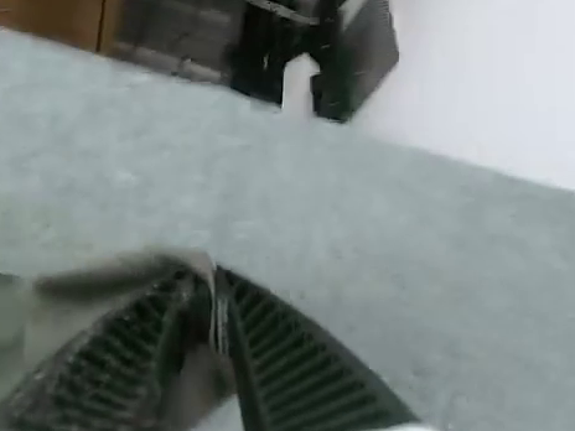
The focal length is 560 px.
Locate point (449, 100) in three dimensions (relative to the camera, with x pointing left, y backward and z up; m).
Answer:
(-0.235, -0.835, 0.168)

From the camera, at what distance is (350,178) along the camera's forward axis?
45.0cm

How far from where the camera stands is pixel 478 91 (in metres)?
0.77

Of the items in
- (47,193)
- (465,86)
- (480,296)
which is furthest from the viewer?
(465,86)

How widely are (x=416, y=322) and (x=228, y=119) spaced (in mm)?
206

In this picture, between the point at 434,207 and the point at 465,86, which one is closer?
the point at 434,207

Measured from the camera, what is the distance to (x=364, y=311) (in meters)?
0.40

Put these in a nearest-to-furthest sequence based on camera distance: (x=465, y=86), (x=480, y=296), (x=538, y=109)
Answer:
(x=480, y=296), (x=538, y=109), (x=465, y=86)

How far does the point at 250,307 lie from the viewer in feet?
0.38

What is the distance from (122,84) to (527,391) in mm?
370

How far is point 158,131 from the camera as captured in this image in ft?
1.36

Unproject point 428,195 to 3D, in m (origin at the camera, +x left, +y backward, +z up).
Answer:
(-0.114, -0.468, 0.017)

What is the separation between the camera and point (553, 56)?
2.173ft

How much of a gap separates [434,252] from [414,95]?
1.765ft

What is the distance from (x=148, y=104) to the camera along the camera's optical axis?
1.388ft

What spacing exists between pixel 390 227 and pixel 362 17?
2.720ft

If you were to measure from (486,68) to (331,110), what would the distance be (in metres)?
0.41

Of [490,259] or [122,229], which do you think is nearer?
[122,229]

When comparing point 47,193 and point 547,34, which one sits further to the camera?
point 547,34

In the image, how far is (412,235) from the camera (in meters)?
0.45

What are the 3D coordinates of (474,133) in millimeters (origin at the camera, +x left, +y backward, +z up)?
(-247, -768, 110)

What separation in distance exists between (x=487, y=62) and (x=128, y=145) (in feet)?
1.81

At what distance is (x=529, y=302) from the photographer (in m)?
0.45
